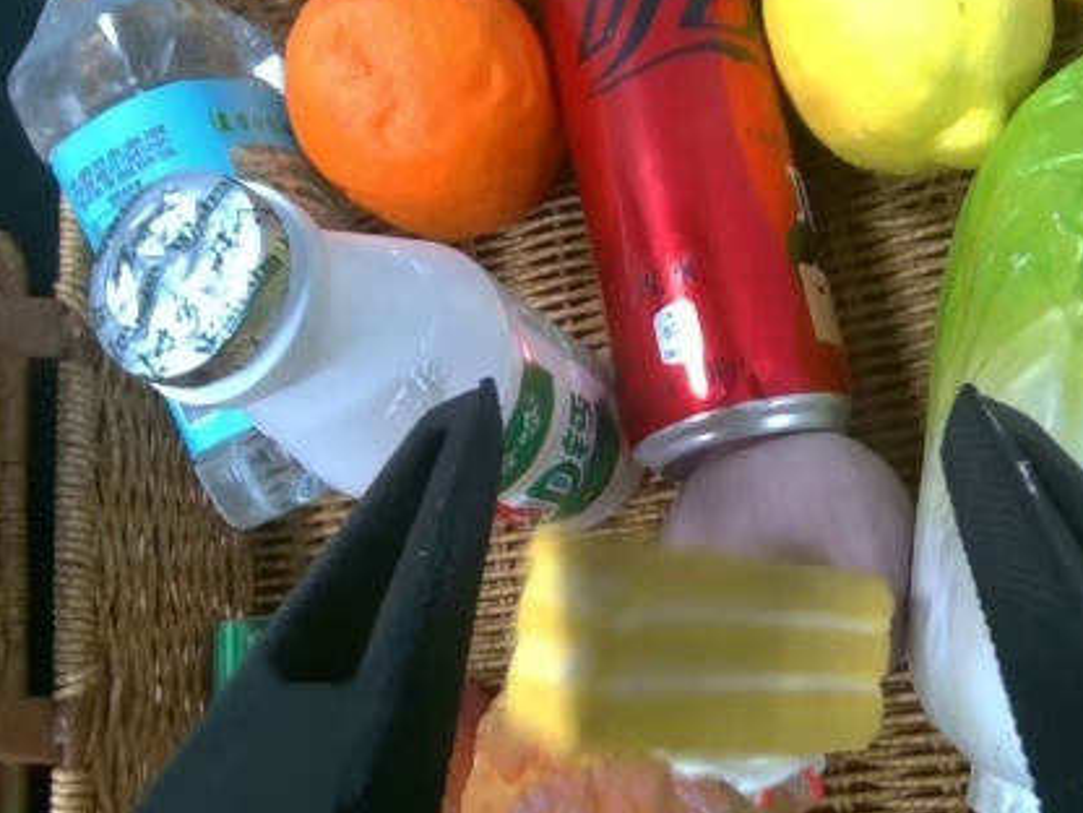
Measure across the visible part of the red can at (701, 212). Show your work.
Physical span ≈ 5.2 cm
Edge pixels: (593, 234), (802, 192)
Span in the image = √((802 − 593)² + (234 − 192)²) = 213 px
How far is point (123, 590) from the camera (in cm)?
22.6
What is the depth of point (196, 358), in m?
0.112
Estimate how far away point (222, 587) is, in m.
0.258
